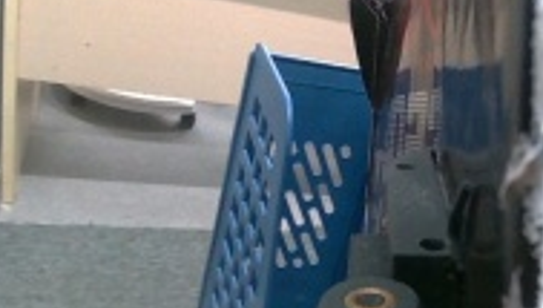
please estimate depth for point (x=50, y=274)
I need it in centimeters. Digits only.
140.3
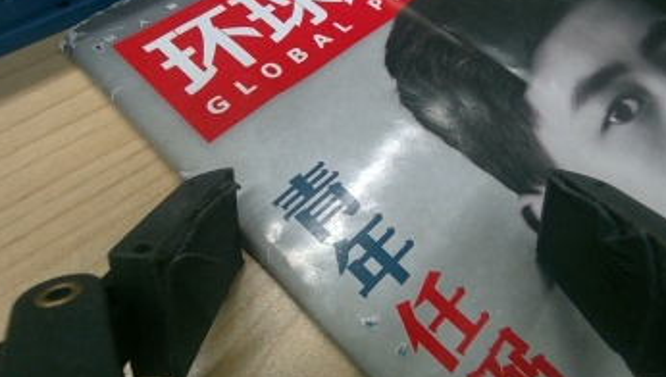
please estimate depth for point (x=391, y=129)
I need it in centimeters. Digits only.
11.8
